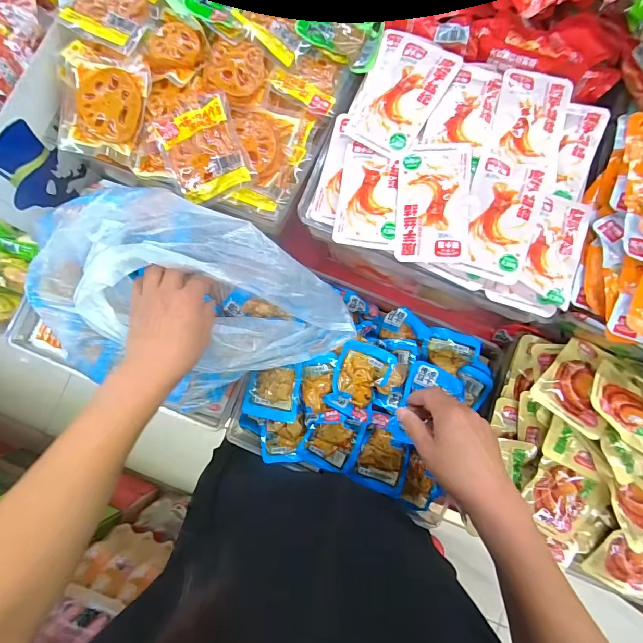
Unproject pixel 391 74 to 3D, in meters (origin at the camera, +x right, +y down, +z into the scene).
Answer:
(0.077, -0.272, 0.416)

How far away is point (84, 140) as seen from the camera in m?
0.420

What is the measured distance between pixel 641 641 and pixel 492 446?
175.4cm

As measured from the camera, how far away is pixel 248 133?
411 millimetres

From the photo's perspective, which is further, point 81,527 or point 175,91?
point 175,91

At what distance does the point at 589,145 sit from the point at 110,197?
52.2 centimetres

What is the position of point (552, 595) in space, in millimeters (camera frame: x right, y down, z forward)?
(180, 214, 294)

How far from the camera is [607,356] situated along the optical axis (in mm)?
434

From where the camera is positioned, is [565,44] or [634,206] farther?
[565,44]

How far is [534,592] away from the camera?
0.295 meters

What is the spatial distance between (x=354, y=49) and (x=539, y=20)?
7.89 inches

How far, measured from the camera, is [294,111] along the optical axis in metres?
0.435

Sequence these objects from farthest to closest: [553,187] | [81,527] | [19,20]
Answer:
[19,20], [553,187], [81,527]

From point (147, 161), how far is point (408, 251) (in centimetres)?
30.9

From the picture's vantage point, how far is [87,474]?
0.287 meters

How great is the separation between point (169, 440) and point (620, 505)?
1.304 m

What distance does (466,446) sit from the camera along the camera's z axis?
1.134 feet

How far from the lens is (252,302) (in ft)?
1.538

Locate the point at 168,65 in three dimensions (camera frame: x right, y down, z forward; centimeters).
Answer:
(-16.7, -27.9, 41.2)

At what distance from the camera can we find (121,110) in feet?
1.341

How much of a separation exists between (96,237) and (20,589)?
26.9cm

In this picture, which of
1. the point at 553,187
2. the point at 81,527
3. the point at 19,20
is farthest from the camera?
the point at 19,20

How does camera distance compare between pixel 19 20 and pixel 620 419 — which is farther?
pixel 19 20
